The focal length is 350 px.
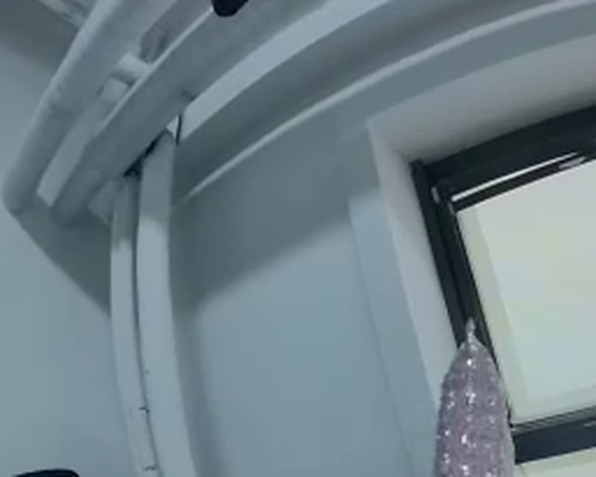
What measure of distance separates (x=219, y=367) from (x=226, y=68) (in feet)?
2.603

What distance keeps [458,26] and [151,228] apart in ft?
3.137

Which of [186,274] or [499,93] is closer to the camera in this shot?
[499,93]

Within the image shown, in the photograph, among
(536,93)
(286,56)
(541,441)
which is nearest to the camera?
(541,441)

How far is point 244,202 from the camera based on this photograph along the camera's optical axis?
1147mm

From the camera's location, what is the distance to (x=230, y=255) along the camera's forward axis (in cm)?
113.0

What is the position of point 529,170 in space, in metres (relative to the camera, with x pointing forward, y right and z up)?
(0.851, 0.616, 0.230)

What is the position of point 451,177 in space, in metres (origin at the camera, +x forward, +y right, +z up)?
(1.006, 0.437, 0.203)

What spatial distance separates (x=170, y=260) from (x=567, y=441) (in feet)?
4.350

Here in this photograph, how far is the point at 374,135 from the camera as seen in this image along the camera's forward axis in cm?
90.8

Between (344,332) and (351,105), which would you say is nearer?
(344,332)

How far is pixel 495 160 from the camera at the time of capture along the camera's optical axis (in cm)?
92.1

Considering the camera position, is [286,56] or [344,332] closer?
[344,332]

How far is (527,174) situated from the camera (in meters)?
0.852

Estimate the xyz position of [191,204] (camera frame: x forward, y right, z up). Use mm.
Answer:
(1348, -372, 121)

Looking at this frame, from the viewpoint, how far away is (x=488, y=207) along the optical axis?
0.960 meters

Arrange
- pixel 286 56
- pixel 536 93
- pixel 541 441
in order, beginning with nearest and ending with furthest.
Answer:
pixel 541 441
pixel 536 93
pixel 286 56

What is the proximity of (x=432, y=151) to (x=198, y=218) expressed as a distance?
2.600 ft

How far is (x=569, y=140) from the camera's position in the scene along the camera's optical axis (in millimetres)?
788

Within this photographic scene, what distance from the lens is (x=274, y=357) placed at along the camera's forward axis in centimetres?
92.2

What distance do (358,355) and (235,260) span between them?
0.507m

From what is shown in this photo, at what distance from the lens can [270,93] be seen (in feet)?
3.671

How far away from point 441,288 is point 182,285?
0.847m
